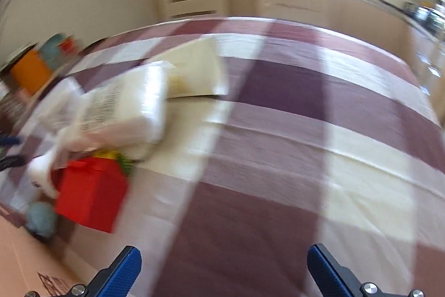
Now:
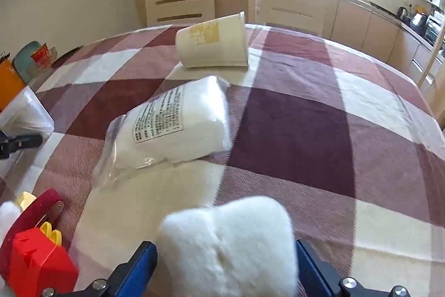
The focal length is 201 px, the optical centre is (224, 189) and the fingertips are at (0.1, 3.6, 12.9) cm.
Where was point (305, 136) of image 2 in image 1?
[292, 87]
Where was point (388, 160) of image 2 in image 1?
[364, 106]
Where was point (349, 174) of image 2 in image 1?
[326, 110]
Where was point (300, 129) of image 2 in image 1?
[287, 83]
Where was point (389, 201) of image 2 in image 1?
[364, 131]
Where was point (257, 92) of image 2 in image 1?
[257, 62]
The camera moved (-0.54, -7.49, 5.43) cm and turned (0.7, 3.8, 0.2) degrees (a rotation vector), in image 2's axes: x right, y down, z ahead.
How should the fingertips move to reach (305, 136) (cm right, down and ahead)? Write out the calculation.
Same point in image 1: (292, 87)
Lens distortion: too large to triangulate
Estimated depth: about 16.6 cm
Right of the camera: about 7.3 cm
Down from the camera: about -4.7 cm
From the fingertips = (right, down, depth) - fingertips = (7.3, -4.7, 16.6) - (0.1, 3.6, 12.9) = (7.2, -8.3, 3.7) cm
Between the fingers? no
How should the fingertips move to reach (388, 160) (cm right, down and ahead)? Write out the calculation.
Same point in image 1: (364, 106)
Lens distortion: too large to triangulate
Estimated depth: about 15.4 cm
Right of the camera: about 16.8 cm
Down from the camera: about -3.0 cm
From the fingertips = (right, down, depth) - fingertips = (16.8, -3.0, 15.4) - (0.1, 3.6, 12.9) = (16.7, -6.6, 2.5) cm
Between the fingers? no
